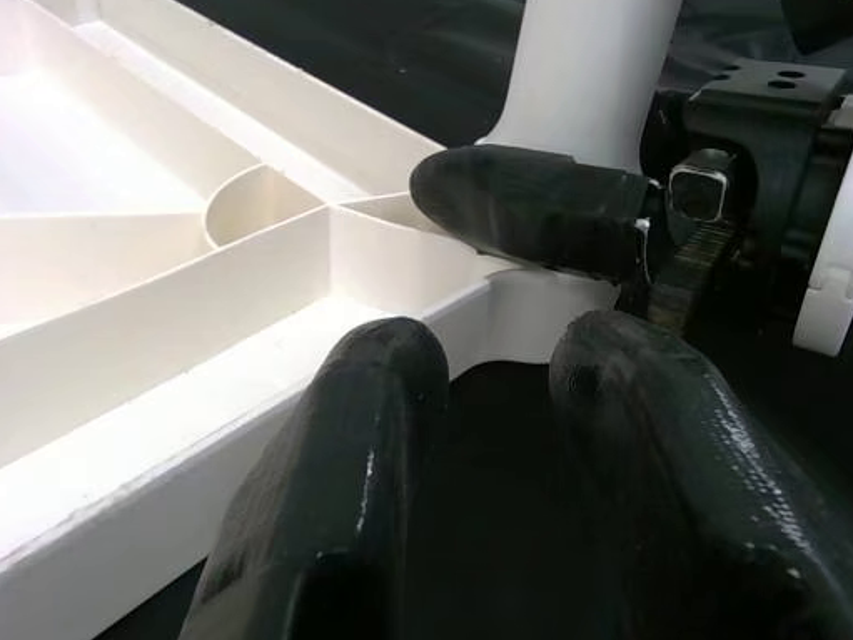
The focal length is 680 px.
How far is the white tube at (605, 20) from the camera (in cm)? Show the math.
Real size: about 3.6 cm
Opposite edges: (528, 1), (669, 37)
Size in pixels = sqrt((669 - 528)^2 + (37 - 1)^2) = 146 px
Distance from the camera = focal length * real size / size in pixels = 680 * 3.6 / 146 = 16.8 cm
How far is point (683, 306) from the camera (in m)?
0.135
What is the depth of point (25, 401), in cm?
14.8
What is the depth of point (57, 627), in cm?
11.7
